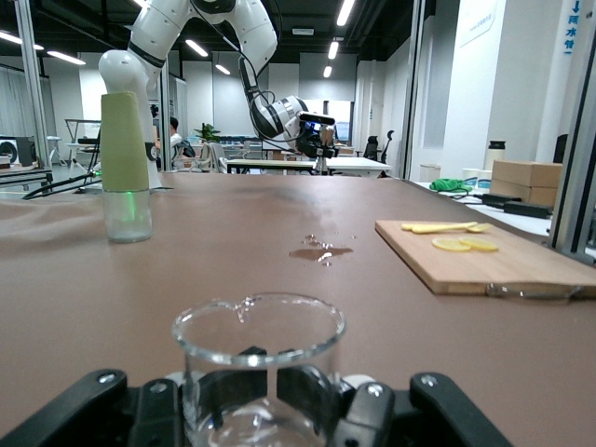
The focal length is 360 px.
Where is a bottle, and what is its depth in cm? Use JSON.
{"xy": [125, 176], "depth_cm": 56.1}
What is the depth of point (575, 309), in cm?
39.1
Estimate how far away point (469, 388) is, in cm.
25.5
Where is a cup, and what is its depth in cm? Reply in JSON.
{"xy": [262, 377], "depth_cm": 11.7}
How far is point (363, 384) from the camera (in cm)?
11.7
